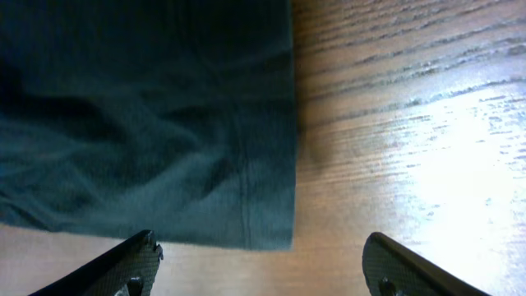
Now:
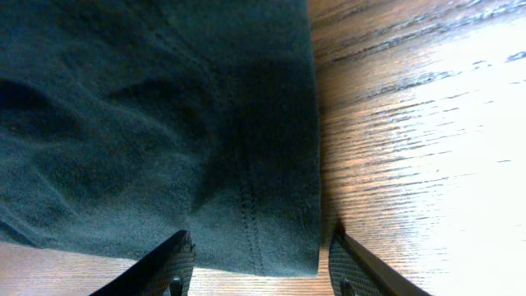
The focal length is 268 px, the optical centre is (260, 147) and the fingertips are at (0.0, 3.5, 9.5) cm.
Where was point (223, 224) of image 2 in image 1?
[223, 208]
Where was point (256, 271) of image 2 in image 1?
[245, 247]
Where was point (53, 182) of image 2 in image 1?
[86, 174]
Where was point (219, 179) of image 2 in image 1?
[226, 173]
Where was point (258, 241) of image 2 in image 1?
[249, 222]
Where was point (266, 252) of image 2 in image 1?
[255, 230]
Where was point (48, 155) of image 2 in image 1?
[86, 153]
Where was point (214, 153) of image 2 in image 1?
[223, 155]
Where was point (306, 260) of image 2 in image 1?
[284, 236]
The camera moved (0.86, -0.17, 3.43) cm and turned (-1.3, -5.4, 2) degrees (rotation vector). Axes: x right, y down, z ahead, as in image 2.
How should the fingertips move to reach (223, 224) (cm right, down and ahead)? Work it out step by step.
Same point in image 1: (223, 208)
Lens distortion: small
Without the rotation = (223, 208) rotated by (1.3, 5.4, -2) degrees = (251, 202)
Shift in x = 251 - 223 = 28 px
Pixels from centre = 251 - 260 = -9 px
Depth = (focal length × move right - pixels from centre × move ahead) / shift = (268 × 0.86 - (-9) × 3.43) / 28 = (230.48 - (-30.87)) / 28 = 261.35 / 28 = 9.3 cm
Right of the camera = (x - centre x) × depth / focal length = (223 - 260) × 9.3 / 268 = -1.3 cm
Down from the camera = (y - centre y) × depth / focal length = (224 - 147) × 9.3 / 268 = 2.7 cm
Offset = (right, down, depth) - fingertips = (-1.3, 2.7, 9.3) - (0.0, 3.5, 9.5) = (-1.3, -0.8, -0.2) cm
Would the fingertips close on that exact spot? yes
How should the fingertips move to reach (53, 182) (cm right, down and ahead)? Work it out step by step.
Same point in image 1: (86, 174)
Lens distortion: small
Without the rotation = (86, 174) rotated by (1.3, 5.4, -2) degrees = (121, 172)
Shift in x = 121 - 53 = 68 px
Pixels from centre = 121 - 260 = -139 px
Depth = (focal length × move right - pixels from centre × move ahead) / shift = (268 × 0.86 - (-139) × 3.43) / 68 = (230.48 - (-476.77)) / 68 = 707.25 / 68 = 10.4 cm
Right of the camera = (x - centre x) × depth / focal length = (53 - 260) × 10.4 / 268 = -8.0 cm
Down from the camera = (y - centre y) × depth / focal length = (182 - 147) × 10.4 / 268 = 1.4 cm
Offset = (right, down, depth) - fingertips = (-8.0, 1.4, 10.4) - (0.0, 3.5, 9.5) = (-8.0, -2.1, 0.9) cm
Would the fingertips close on that exact spot? no
